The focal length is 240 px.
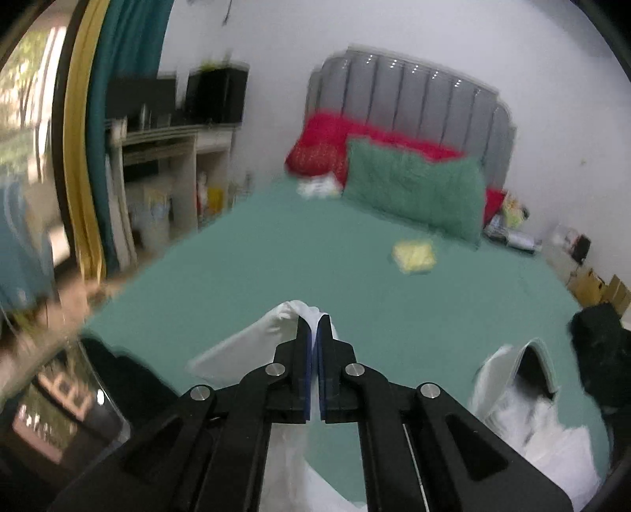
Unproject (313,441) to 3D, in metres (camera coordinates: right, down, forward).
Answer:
(0.002, 0.217, 0.235)

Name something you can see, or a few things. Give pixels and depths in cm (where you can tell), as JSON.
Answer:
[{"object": "grey padded headboard", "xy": [414, 99], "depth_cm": 120.0}, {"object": "plain white wall", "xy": [276, 47]}]

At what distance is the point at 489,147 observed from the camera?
3.914 ft

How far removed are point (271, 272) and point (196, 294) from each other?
0.17m

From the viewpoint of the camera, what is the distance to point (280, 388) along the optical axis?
78mm

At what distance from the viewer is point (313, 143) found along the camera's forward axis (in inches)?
44.51

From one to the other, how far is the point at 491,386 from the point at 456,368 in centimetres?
7.9

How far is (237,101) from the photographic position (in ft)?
4.32

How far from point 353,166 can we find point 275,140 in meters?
0.80

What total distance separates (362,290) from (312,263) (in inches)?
5.29

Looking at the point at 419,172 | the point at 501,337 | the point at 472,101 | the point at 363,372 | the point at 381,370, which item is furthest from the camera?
the point at 472,101

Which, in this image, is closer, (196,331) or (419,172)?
(196,331)

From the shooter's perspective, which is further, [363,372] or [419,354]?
[419,354]

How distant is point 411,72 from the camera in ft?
3.65

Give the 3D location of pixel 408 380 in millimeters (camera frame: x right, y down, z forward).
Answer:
(149, 185, 325)

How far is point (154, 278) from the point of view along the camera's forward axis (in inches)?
17.31

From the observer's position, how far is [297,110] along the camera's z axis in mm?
1432

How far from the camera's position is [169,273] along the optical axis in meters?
0.46
